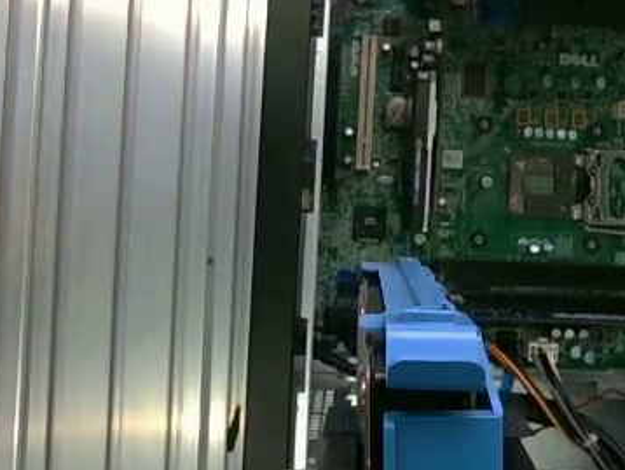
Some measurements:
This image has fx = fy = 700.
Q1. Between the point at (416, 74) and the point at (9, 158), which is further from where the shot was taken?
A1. the point at (9, 158)

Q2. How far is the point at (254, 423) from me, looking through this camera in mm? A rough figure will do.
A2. about 299 millimeters

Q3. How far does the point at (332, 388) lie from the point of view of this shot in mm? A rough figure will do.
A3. about 445 millimeters

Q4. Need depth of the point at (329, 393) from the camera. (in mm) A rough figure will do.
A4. about 441 millimeters

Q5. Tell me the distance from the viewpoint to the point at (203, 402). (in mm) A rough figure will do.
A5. about 483 millimeters

